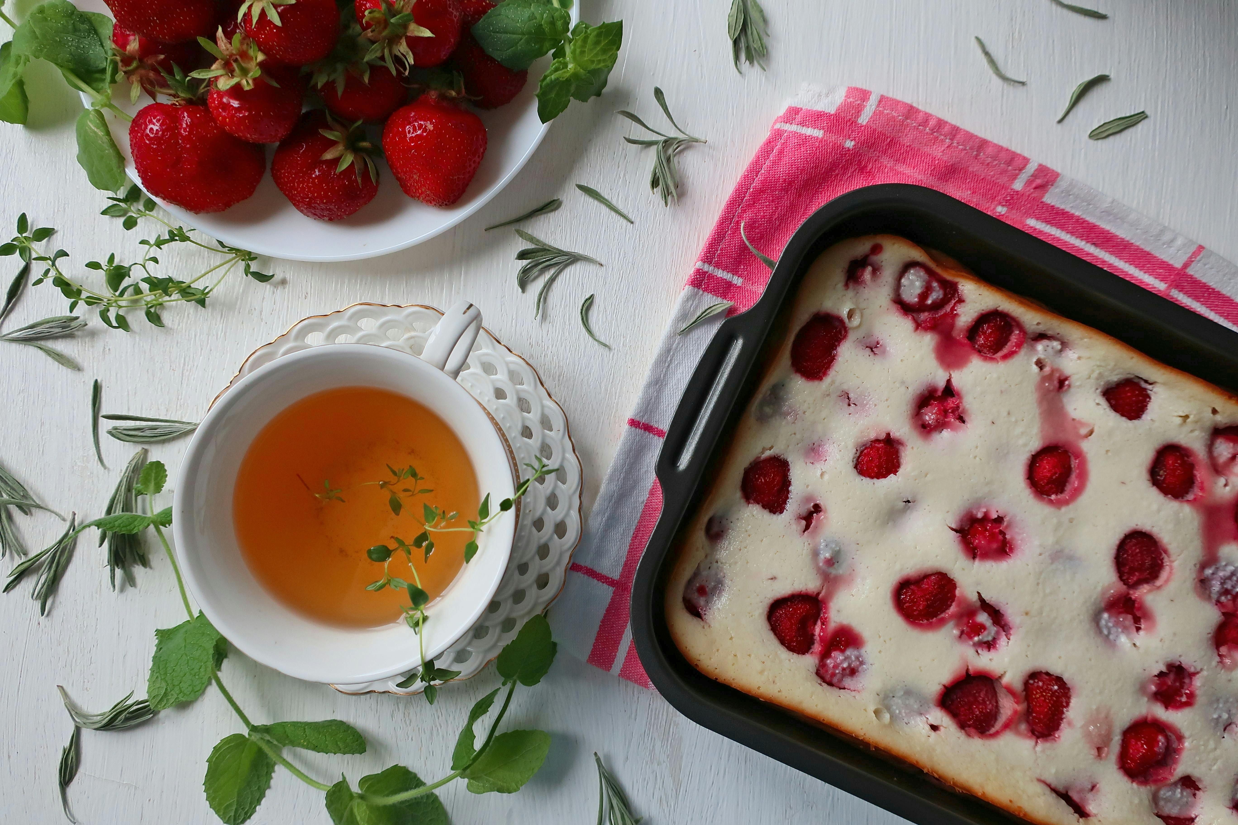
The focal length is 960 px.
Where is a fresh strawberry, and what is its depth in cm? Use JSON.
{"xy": [192, 158], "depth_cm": 32.6}
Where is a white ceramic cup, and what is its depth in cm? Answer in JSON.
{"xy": [224, 461], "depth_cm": 29.9}
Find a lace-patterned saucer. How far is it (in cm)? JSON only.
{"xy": [524, 437], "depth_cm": 33.3}
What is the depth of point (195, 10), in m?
0.32
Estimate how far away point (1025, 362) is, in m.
0.30
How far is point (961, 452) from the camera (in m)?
0.30
